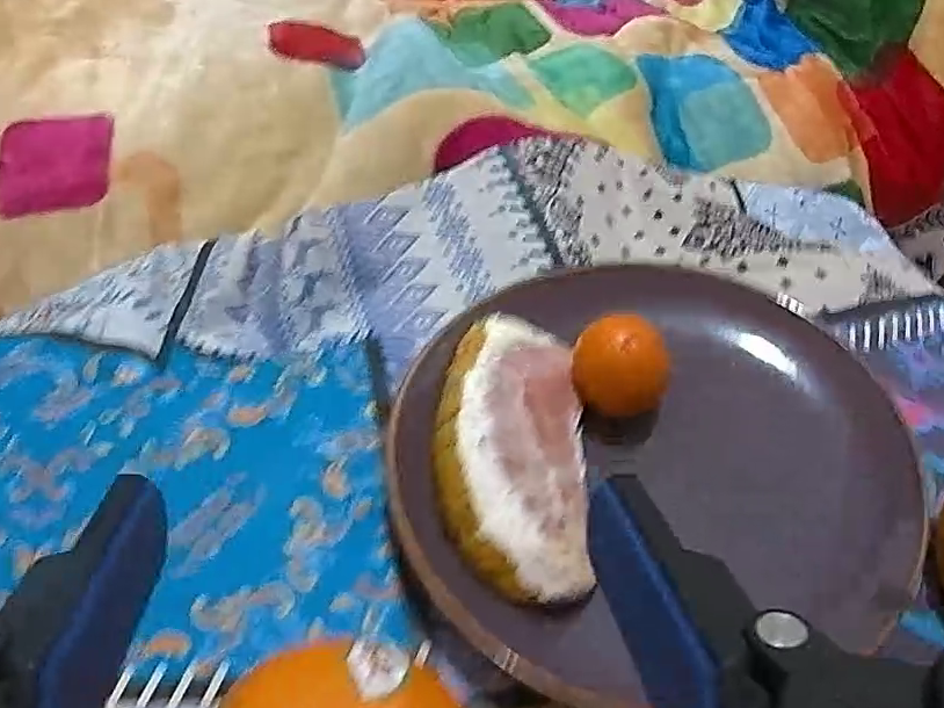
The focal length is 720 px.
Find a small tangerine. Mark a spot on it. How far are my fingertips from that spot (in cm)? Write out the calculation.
Where the fingertips would meet: pixel (378, 486), depth ≈ 13.1 cm
Small tangerine: pixel (619, 366), depth ≈ 23.8 cm
Ahead = object depth − fingertip depth = 23.8 − 13.1 = 10.7 cm
Right of the fingertips ≈ 8.4 cm
Down from the fingertips ≈ -1.2 cm
Distance = √(ahead² + right² + down²) = √(10.7² + 8.4² + (-1.2)²) = 13.7 cm
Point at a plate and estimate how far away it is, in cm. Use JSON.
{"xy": [759, 482], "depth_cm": 22.5}
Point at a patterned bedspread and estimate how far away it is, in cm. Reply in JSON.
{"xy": [169, 435], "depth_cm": 25.3}
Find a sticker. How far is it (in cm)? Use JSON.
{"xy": [377, 669], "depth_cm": 14.8}
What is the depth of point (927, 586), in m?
0.186
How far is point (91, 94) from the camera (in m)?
0.498
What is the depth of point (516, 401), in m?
0.232
